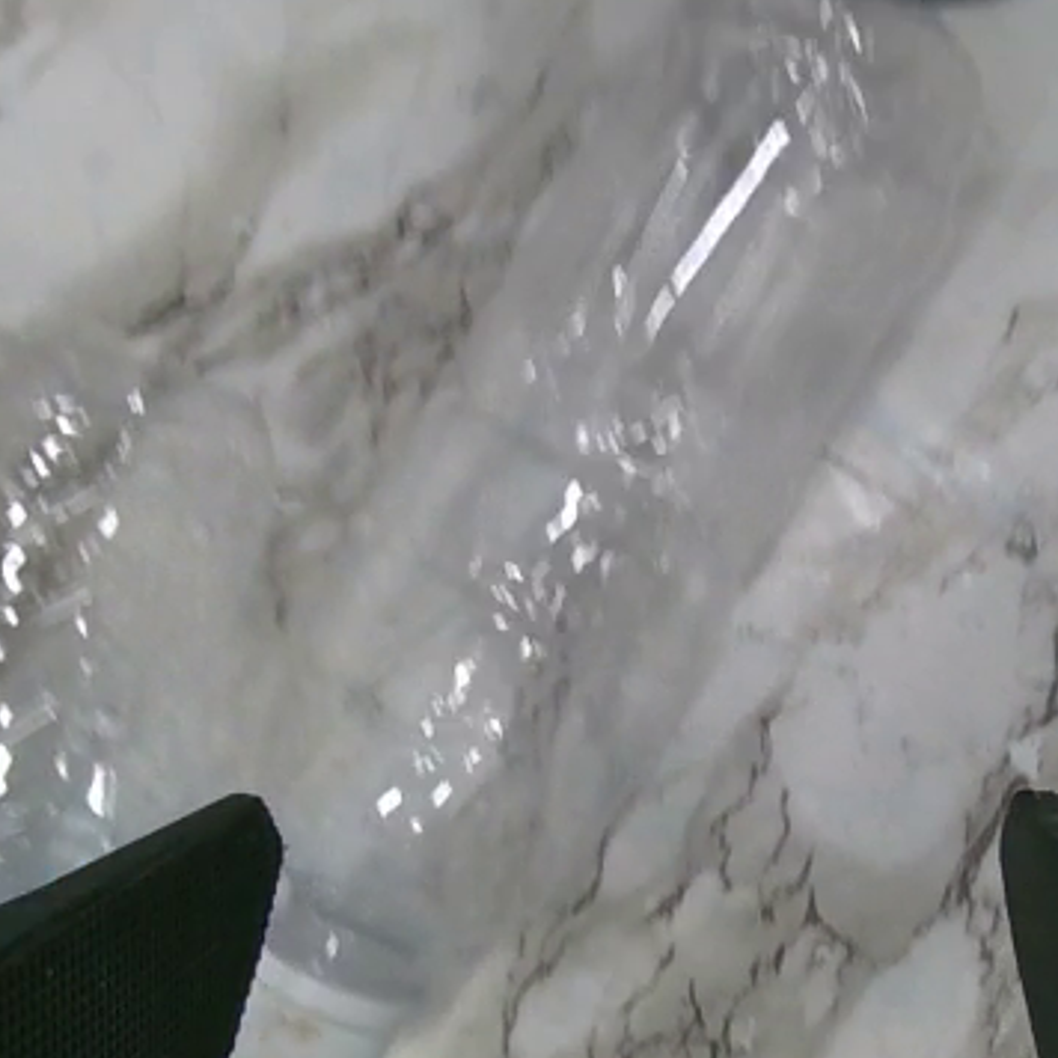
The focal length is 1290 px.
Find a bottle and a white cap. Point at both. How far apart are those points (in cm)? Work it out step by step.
Bottle: at (735, 245), depth ≈ 26.8 cm
White cap: at (313, 1029), depth ≈ 21.8 cm
Gap across the image ≈ 16.6 cm
Depth gap = 26.8 − 21.8 = 5.0 cm
Total distance = √(gap across the image² + depth gap²) = √(16.6² + 5.0²) = 17.3 cm
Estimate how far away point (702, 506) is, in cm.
26.3
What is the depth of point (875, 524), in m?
0.26
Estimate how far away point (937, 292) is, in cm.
26.7
